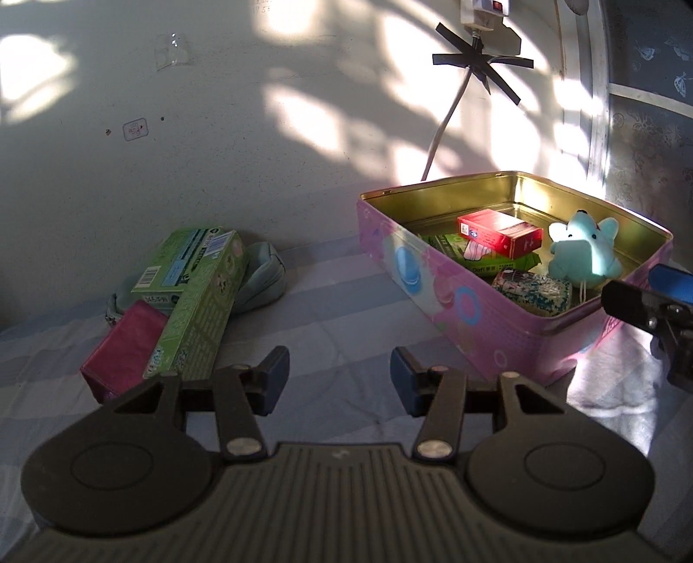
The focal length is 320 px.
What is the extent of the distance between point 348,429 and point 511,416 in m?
0.146

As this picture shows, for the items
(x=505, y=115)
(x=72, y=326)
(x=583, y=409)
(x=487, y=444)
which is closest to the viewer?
(x=487, y=444)

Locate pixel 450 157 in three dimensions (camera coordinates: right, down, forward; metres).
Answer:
(0.176, -0.191, 0.464)

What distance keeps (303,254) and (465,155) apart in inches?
12.05

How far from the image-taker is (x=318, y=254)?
0.420m

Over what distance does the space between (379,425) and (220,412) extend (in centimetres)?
14.7

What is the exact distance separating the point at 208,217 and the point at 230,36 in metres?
0.241

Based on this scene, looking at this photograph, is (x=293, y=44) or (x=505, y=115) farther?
(x=505, y=115)

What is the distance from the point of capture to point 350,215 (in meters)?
0.463

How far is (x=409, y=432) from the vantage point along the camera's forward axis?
0.186 meters

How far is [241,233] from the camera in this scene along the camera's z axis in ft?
1.398

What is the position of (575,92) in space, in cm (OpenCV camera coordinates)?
(46.8, -36.8, 42.9)

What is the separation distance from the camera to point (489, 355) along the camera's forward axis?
201mm

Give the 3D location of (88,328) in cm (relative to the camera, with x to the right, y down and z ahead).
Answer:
(-32.4, 6.4, 32.2)

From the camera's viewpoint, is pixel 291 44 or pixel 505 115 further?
pixel 505 115

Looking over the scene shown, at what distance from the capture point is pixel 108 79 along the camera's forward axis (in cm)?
26.3

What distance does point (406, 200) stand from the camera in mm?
431

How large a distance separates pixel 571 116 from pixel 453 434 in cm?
70.2

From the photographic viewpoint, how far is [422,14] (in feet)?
1.099

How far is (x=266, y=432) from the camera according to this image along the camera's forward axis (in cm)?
19.7

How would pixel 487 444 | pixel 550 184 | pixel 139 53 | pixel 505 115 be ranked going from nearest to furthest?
pixel 487 444 → pixel 139 53 → pixel 550 184 → pixel 505 115

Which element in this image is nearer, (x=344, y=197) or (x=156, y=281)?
(x=156, y=281)

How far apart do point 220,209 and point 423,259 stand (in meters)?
0.277
